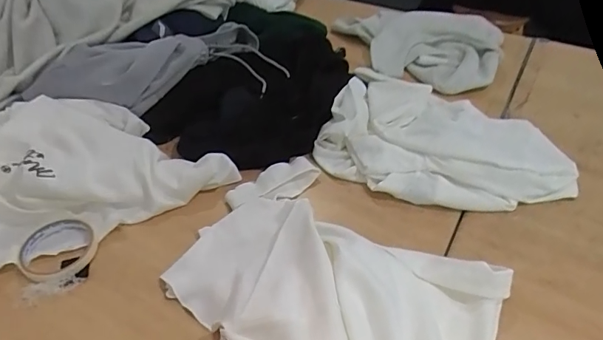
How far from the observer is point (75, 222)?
1.845ft

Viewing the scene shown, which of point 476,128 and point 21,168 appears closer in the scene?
point 21,168

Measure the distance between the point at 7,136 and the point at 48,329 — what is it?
0.937 feet

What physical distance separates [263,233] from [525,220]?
0.350 meters

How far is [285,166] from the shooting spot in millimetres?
647

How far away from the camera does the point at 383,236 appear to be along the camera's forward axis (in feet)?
1.901

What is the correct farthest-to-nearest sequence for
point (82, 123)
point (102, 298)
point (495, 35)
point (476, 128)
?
point (495, 35)
point (476, 128)
point (82, 123)
point (102, 298)

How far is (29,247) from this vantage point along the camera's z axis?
53.9cm

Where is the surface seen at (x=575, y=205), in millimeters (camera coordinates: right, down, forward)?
(385, 49, 611)

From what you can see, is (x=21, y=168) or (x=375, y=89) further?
(x=375, y=89)

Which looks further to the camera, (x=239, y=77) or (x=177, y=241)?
(x=239, y=77)

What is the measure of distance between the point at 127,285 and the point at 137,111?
29.9cm

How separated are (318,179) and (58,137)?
0.380m

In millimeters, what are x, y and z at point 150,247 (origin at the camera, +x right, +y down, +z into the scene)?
(-192, 98, 552)

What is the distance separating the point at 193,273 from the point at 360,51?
2.155ft

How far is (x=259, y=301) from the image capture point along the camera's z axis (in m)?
0.426

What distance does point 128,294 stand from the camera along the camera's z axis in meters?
0.502

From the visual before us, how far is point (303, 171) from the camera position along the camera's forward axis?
640 millimetres

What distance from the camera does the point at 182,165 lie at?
630mm

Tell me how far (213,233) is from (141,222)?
113mm

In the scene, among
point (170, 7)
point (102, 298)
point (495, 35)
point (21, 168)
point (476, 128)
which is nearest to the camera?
point (102, 298)

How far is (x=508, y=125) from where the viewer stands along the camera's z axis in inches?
29.64

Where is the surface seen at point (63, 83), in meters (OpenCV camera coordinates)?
(-0.370, -0.135, 0.676)
